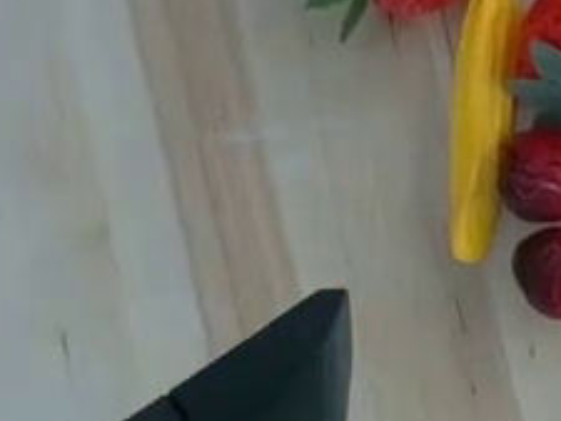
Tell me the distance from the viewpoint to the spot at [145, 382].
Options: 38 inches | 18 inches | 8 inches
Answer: 8 inches
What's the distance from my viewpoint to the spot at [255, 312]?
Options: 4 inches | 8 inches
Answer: 8 inches
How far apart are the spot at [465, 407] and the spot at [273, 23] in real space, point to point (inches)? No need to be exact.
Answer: 4 inches
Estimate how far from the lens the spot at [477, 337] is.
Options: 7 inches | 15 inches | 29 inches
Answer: 7 inches
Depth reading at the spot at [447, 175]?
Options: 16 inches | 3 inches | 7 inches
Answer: 7 inches
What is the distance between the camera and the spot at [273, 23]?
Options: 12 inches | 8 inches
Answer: 8 inches
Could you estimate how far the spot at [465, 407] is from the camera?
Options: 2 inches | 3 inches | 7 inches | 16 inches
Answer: 7 inches
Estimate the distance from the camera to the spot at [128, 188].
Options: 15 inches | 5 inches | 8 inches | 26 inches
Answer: 8 inches
